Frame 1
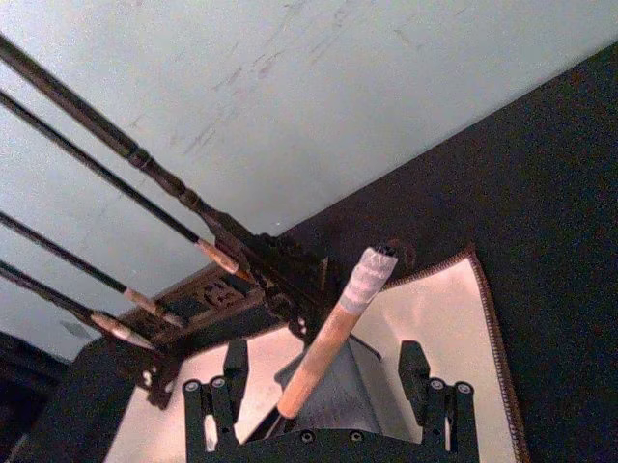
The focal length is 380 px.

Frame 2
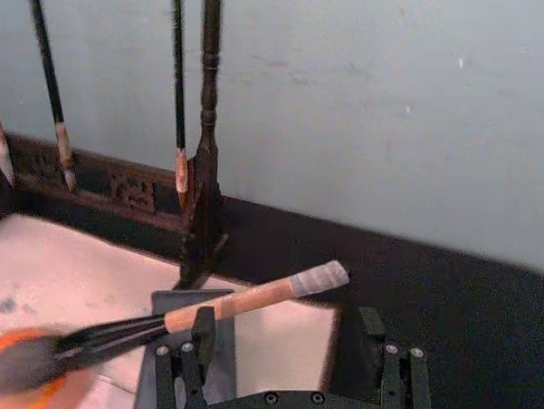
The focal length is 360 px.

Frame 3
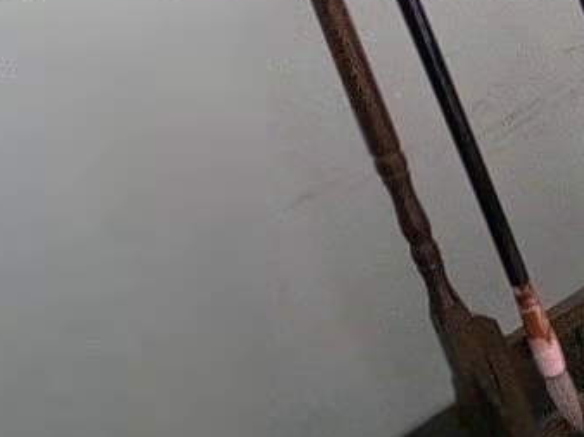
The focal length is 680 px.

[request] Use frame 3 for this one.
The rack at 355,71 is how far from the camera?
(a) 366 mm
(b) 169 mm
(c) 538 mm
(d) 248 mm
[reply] (d)
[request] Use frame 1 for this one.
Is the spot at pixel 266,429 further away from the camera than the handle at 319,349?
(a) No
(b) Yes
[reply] (b)
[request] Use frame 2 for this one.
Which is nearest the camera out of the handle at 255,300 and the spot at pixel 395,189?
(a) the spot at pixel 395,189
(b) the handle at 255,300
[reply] (b)
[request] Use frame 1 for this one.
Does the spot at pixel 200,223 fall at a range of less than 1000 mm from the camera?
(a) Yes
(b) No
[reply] (a)
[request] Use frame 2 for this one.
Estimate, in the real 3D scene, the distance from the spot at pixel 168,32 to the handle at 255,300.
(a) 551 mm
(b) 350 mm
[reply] (b)
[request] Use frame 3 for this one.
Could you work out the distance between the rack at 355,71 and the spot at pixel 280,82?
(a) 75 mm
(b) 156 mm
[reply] (b)
